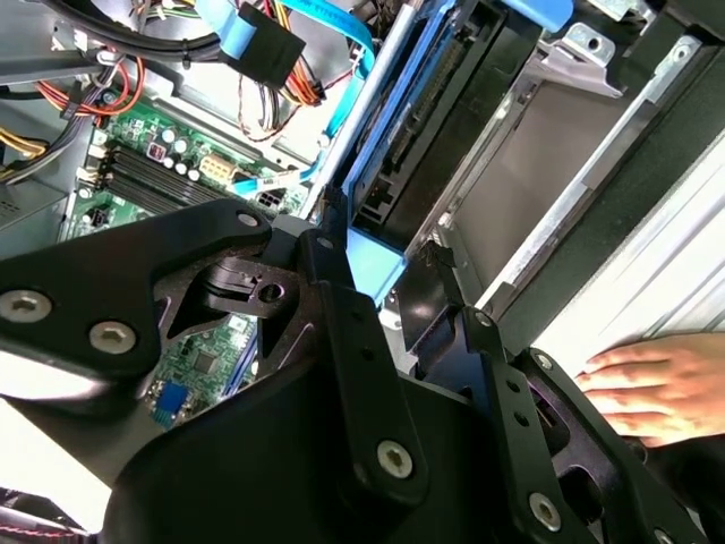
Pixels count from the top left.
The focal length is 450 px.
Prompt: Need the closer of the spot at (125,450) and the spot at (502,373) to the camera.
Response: the spot at (125,450)

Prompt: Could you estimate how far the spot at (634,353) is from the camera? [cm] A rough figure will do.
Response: 37cm

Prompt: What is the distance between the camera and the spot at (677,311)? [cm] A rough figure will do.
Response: 37cm

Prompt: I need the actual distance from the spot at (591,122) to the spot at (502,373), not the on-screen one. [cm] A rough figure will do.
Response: 15cm

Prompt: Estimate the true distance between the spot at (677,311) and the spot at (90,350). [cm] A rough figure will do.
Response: 43cm

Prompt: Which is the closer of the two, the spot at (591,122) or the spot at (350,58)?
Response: the spot at (591,122)

